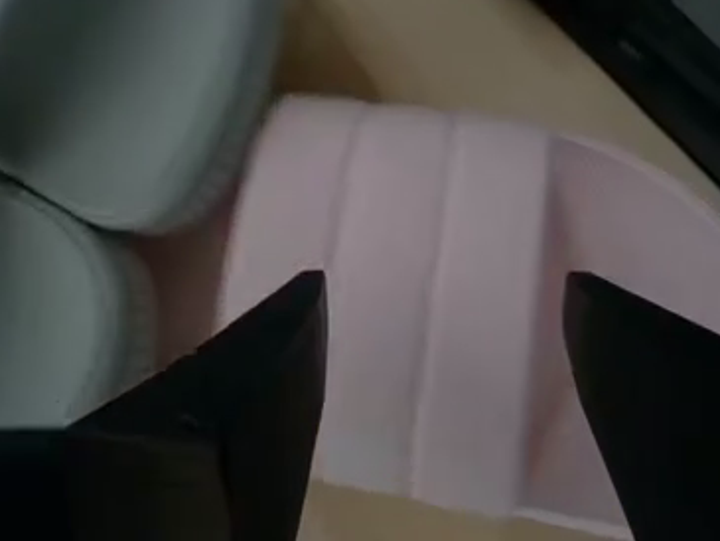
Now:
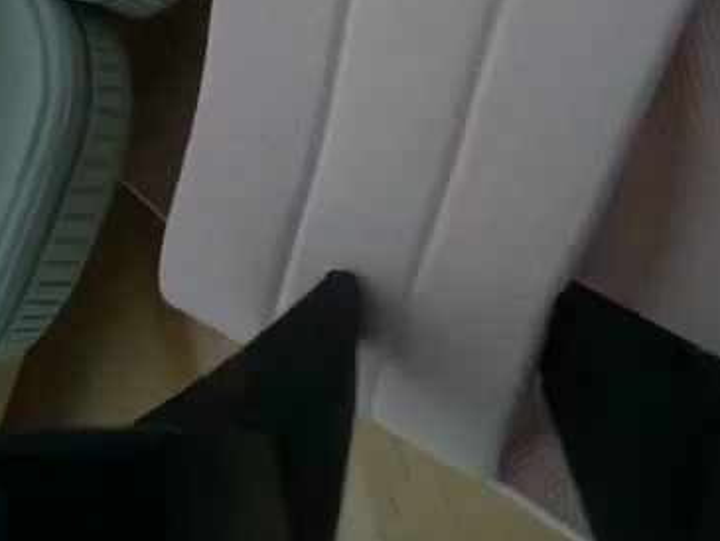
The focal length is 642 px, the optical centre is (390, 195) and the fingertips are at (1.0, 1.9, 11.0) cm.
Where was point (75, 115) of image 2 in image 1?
[123, 320]
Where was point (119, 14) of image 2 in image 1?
[136, 234]
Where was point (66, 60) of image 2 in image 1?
[110, 277]
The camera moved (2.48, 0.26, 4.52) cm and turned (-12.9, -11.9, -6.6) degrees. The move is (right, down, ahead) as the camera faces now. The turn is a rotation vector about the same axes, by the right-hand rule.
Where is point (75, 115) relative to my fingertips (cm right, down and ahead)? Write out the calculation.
Same point in image 1: (123, 320)
Lens distortion: small
Corrected for the turn = (123, 320) rotated by (12.9, 11.9, 6.6) degrees = (268, 149)
Shift in x = 268 - 75 = 193 px
Pixels from centre = 268 - 390 = -122 px
Depth = (focal length * move right - pixels from centre * move ahead) / shift = (642 * 2.48 - (-122) * 4.52) / 193 = (1592.16 - (-551.44)) / 193 = 2143.6 / 193 = 11.1 cm
Right of the camera = (x - centre x) * depth / focal length = (75 - 390) * 11.1 / 642 = -5.4 cm
Down from the camera = (y - centre y) * depth / focal length = (115 - 195) * 11.1 / 642 = -1.4 cm
From the fingertips = (right, down, depth) - fingertips = (-5.4, -1.4, 11.1) - (1.0, 1.9, 11.0) = (-6.4, -3.3, 0.1) cm
Between the fingers? no
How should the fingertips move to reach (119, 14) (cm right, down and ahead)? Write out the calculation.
Same point in image 1: (136, 234)
Lens distortion: small
Corrected for the turn = (136, 234) rotated by (12.9, 11.9, 6.6) degrees = (283, 69)
Shift in x = 283 - 119 = 164 px
Pixels from centre = 283 - 390 = -107 px
Depth = (focal length * move right - pixels from centre * move ahead) / shift = (642 * 2.48 - (-107) * 4.52) / 164 = (1592.16 - (-483.64)) / 164 = 2075.8 / 164 = 12.7 cm
Right of the camera = (x - centre x) * depth / focal length = (119 - 390) * 12.7 / 642 = -5.4 cm
Down from the camera = (y - centre y) * depth / focal length = (14 - 195) * 12.7 / 642 = -3.6 cm
From the fingertips = (right, down, depth) - fingertips = (-5.4, -3.6, 12.7) - (1.0, 1.9, 11.0) = (-6.4, -5.5, 1.7) cm
Between the fingers? no
